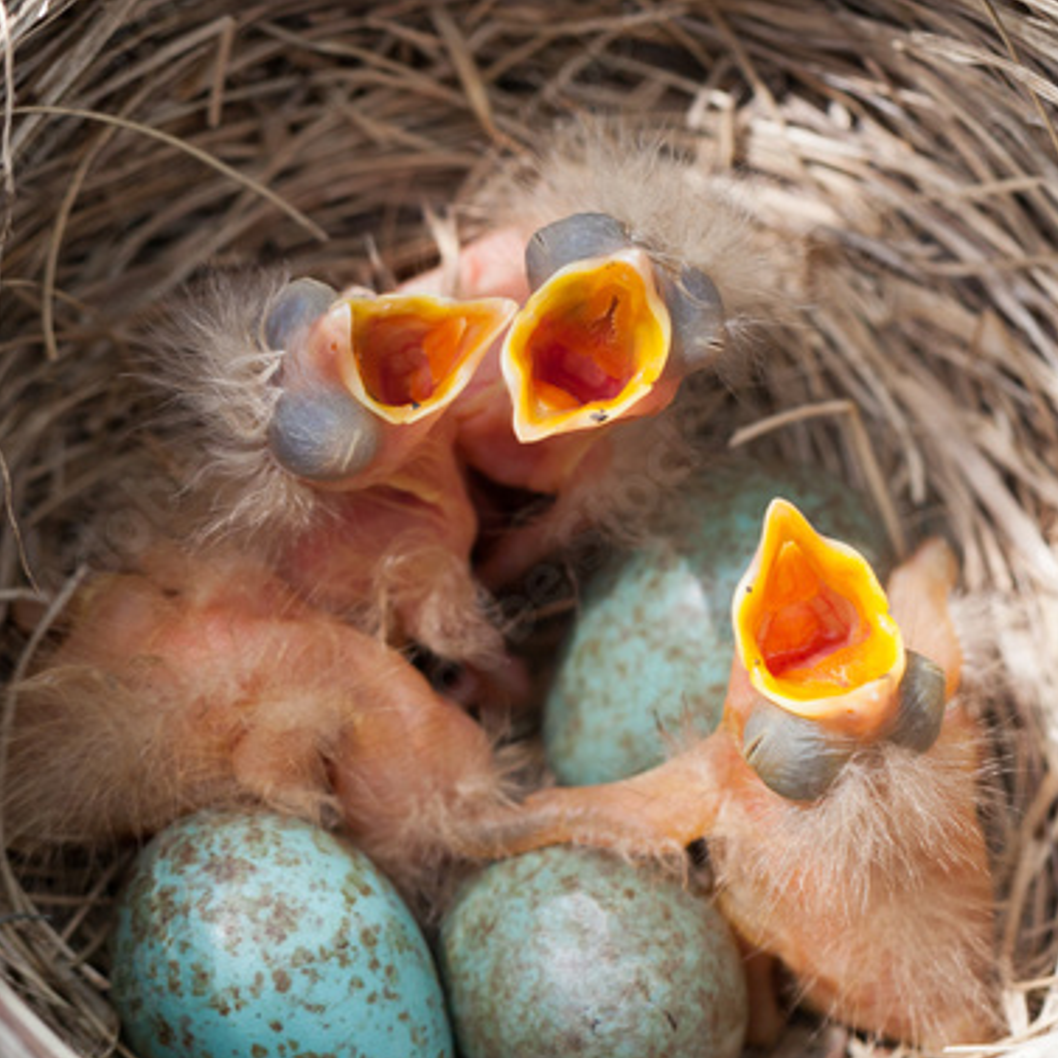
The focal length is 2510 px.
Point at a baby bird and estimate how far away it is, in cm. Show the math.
Pixel: (832, 792)
Edges: (770, 506), (888, 1034)
Span in pixels = √((888 - 770)² + (1034 - 506)²) = 541 px
Real span ≈ 3.7 cm
Distance from the camera = focal length · real span / span in pixels = 2510 · 3.7 / 541 = 17.2 cm
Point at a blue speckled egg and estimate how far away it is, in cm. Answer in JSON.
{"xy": [287, 997], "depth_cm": 15.8}
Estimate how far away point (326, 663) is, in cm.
17.9
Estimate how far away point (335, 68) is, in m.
0.189
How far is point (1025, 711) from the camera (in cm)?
18.8
